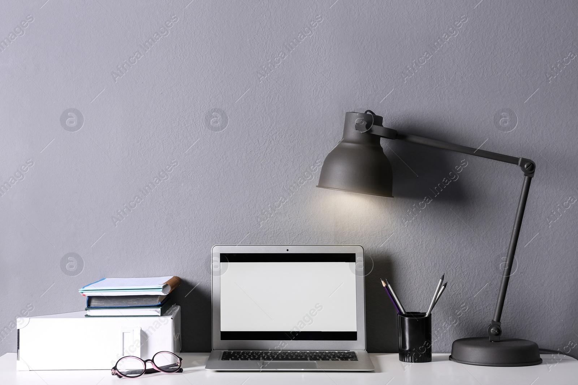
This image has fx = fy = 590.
- the notebook near (131, 286) depth estimate: 4 ft
- the eyeglasses range from camera: 4 ft
- width of the laptop in scene: 1 ft
- bigger of the white box and the laptop keyboard: The white box
